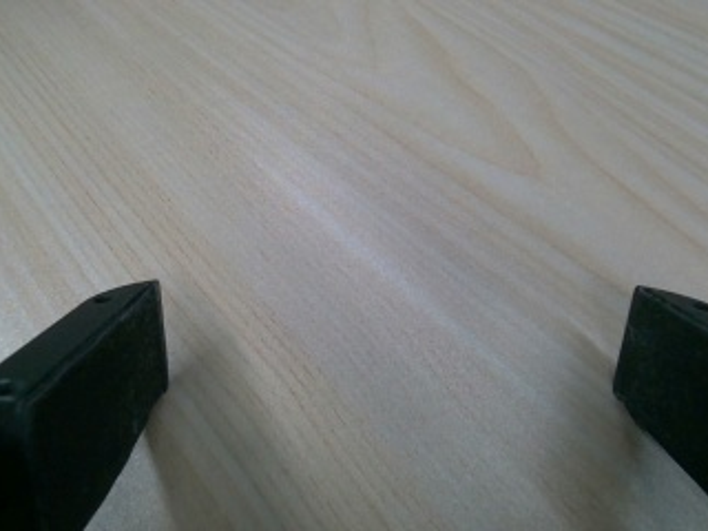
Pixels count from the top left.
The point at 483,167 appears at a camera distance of 12.5 cm.
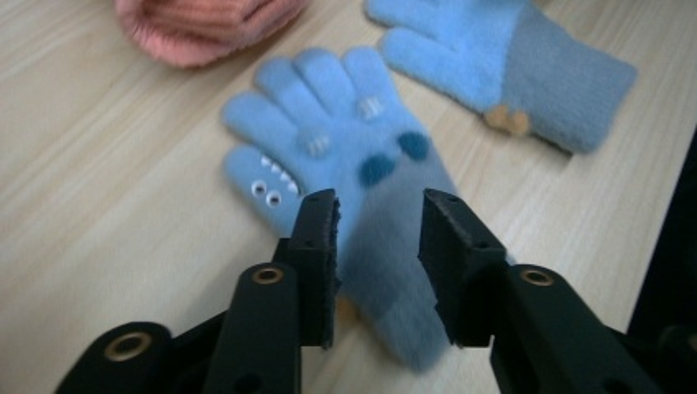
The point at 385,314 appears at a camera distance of 12.1 cm.
